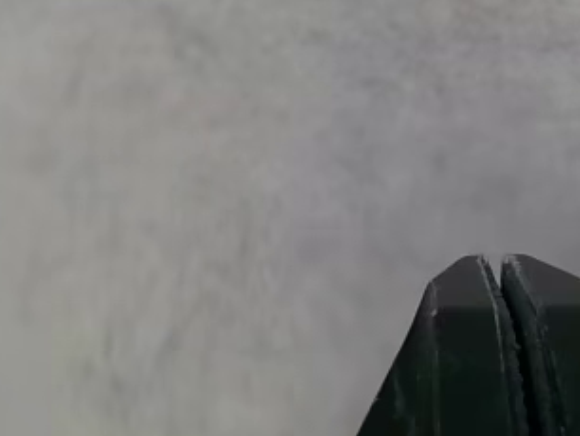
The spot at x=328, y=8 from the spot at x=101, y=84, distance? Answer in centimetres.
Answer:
About 6.1 cm, straight-line.
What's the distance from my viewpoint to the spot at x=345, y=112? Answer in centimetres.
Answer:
Its depth is about 18.7 cm.
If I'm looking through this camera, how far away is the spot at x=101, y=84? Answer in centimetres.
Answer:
It's roughly 19.3 cm from the lens.
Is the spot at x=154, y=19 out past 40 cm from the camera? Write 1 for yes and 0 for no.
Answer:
0
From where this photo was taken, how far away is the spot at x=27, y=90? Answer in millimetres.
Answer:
Somewhere near 193 mm.
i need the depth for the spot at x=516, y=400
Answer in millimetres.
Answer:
About 66 mm from the camera.
